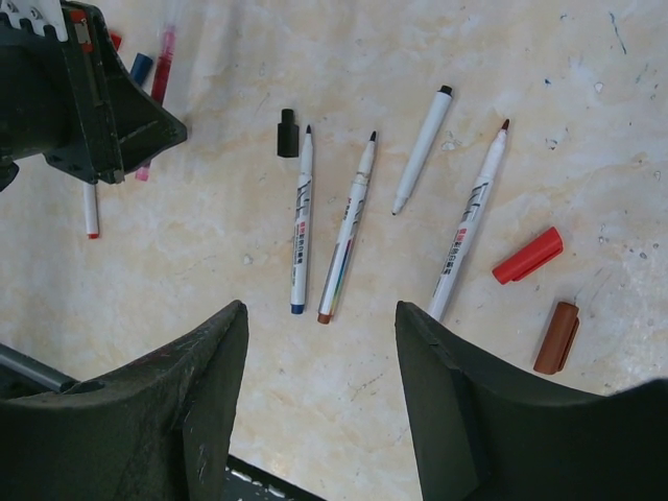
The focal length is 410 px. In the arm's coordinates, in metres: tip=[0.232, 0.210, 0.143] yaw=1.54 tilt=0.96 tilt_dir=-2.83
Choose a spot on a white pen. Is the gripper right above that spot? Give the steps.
White pen: at (360, 183)
Where the gripper would land: (413, 287)
Error right in the image ≈ -0.032 m
Error up in the image ≈ 0.068 m
Image right, in the arm's axes = (cos(yaw), sin(yaw)) = (cos(1.54), sin(1.54)) = (0.031, 1.000)
Image up, in the arm's axes = (-sin(yaw), cos(yaw)) = (-1.000, 0.031)
Move = error right · image right + error up · image up = -0.032 · (0.031, 1.000) + 0.068 · (-1.000, 0.031) = (-0.069, -0.030) m
Goal = tip + move = (0.232, 0.210) + (-0.069, -0.030) = (0.163, 0.180) m
Distance to move = √((-0.069)² + (-0.030)²) = 0.075 m
Lined up (within 0.02 m)? 0.075 ≥ 0.02, so no
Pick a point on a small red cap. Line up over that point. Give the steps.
Small red cap: at (546, 247)
Where the gripper would land: (413, 287)
Error right in the image ≈ 0.078 m
Error up in the image ≈ 0.024 m
Image right, in the arm's axes = (cos(yaw), sin(yaw)) = (cos(1.54), sin(1.54)) = (0.031, 1.000)
Image up, in the arm's axes = (-sin(yaw), cos(yaw)) = (-1.000, 0.031)
Move = error right · image right + error up · image up = 0.078 · (0.031, 1.000) + 0.024 · (-1.000, 0.031) = (-0.022, 0.079) m
Goal = tip + move = (0.232, 0.210) + (-0.022, 0.079) = (0.210, 0.289) m
Distance to move = √((-0.022)² + 0.079²) = 0.082 m
Lined up before the move (within 0.02 m)? 0.082 ≥ 0.02, so no
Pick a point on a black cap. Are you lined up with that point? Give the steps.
Black cap: at (288, 129)
Where the gripper would land: (413, 287)
Error right in the image ≈ -0.085 m
Error up in the image ≈ 0.109 m
Image right, in the arm's axes = (cos(yaw), sin(yaw)) = (cos(1.54), sin(1.54)) = (0.031, 1.000)
Image up, in the arm's axes = (-sin(yaw), cos(yaw)) = (-1.000, 0.031)
Move = error right · image right + error up · image up = -0.085 · (0.031, 1.000) + 0.109 · (-1.000, 0.031) = (-0.112, -0.082) m
Goal = tip + move = (0.232, 0.210) + (-0.112, -0.082) = (0.120, 0.128) m
Distance to move = √((-0.112)² + (-0.082)²) = 0.139 m
Lined up (within 0.02 m)? 0.139 ≥ 0.02, so no
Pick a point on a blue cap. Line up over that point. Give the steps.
Blue cap: at (142, 65)
Where the gripper would land: (413, 287)
Error right in the image ≈ -0.231 m
Error up in the image ≈ 0.184 m
Image right, in the arm's axes = (cos(yaw), sin(yaw)) = (cos(1.54), sin(1.54)) = (0.031, 1.000)
Image up, in the arm's axes = (-sin(yaw), cos(yaw)) = (-1.000, 0.031)
Move = error right · image right + error up · image up = -0.231 · (0.031, 1.000) + 0.184 · (-1.000, 0.031) = (-0.191, -0.225) m
Goal = tip + move = (0.232, 0.210) + (-0.191, -0.225) = (0.041, -0.015) m
Distance to move = √((-0.191)² + (-0.225)²) = 0.295 m
Lined up before the move (within 0.02 m)? 0.295 ≥ 0.02, so no
